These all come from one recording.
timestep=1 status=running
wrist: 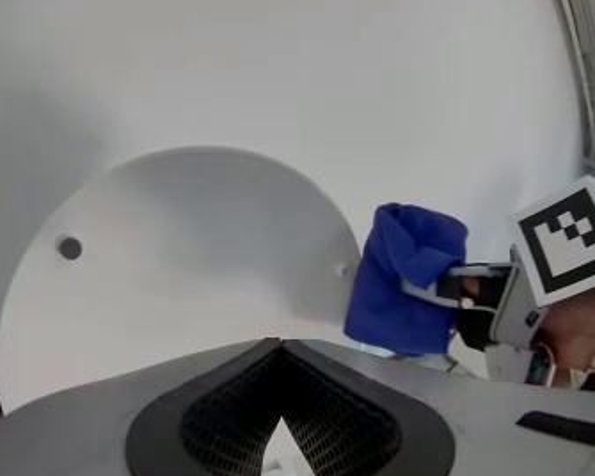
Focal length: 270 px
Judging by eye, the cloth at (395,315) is 25.3 centimetres from the camera.
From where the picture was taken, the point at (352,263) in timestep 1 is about 30.6 centimetres away.
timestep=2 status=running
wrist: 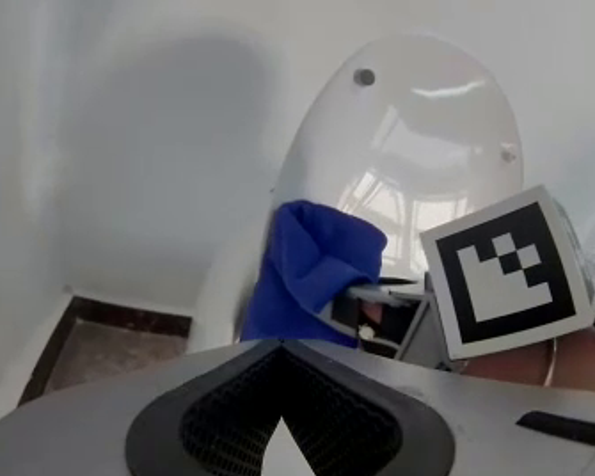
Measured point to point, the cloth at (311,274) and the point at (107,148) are 52.0 centimetres apart.
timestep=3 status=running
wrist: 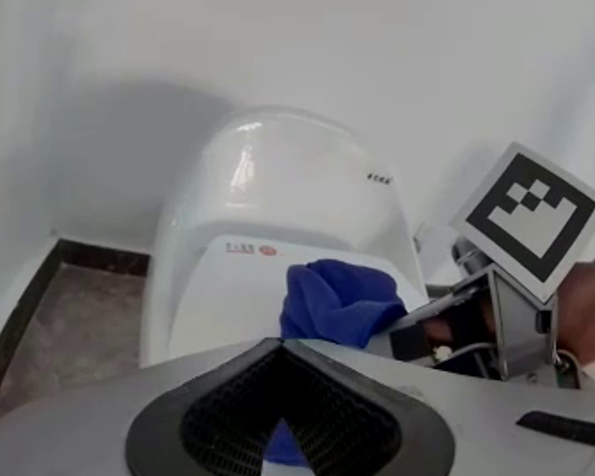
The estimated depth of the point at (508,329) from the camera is 11.3 centimetres.
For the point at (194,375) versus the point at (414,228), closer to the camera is the point at (194,375).
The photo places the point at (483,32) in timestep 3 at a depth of 62.3 centimetres.
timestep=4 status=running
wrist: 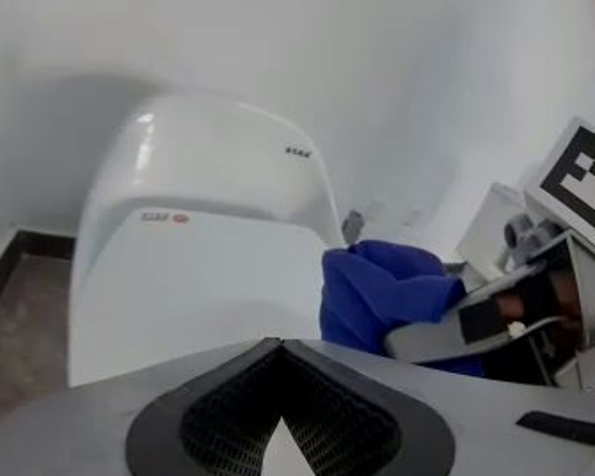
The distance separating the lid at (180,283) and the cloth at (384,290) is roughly 22.3 centimetres.
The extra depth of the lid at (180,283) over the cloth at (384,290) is 12.5 centimetres.
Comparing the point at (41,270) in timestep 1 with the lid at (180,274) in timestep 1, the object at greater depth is the lid at (180,274) in timestep 1.
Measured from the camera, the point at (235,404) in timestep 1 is 8.0 centimetres away.
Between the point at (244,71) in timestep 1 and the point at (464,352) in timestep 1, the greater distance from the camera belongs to the point at (464,352) in timestep 1.
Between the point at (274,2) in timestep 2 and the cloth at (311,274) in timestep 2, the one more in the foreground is the cloth at (311,274) in timestep 2.
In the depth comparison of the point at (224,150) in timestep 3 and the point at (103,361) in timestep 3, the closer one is the point at (224,150) in timestep 3.
